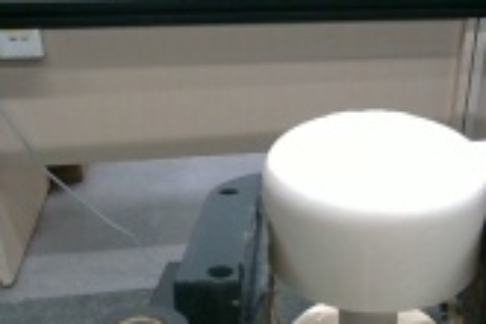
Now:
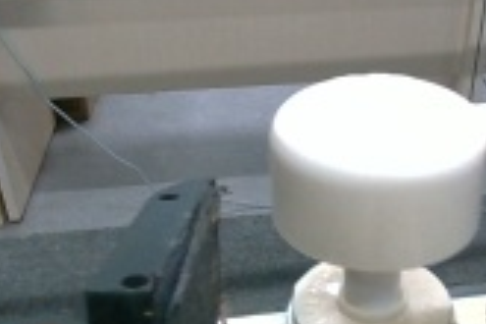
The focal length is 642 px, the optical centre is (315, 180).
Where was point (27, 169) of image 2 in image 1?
[21, 233]
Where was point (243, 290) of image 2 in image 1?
out of view
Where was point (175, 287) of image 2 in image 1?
on the gripper
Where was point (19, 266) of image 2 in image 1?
out of view
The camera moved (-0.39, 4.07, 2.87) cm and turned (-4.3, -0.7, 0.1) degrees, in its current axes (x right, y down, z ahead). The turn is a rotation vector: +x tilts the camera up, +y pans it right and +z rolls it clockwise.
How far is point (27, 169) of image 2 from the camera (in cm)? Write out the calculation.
In image 1: (21, 233)
Lens distortion: small
Without the rotation = (21, 233) rotated by (4.3, 0.7, -0.1) degrees = (31, 185)
Parallax in y = 185 - 169 = 16 px
Pixels from centre = 185 - 180 = 5 px
Depth = (focal length * move down - pixels from centre * move ahead) / parallax = (642 * 4.07 - 5 * 2.87) / 16 = (2612.94 - 14.35) / 16 = 2598.59 / 16 = 162.4 cm
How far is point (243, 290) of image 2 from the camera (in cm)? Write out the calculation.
In image 1: out of view, so can't triangulate
Estimated depth: about 129.4 cm
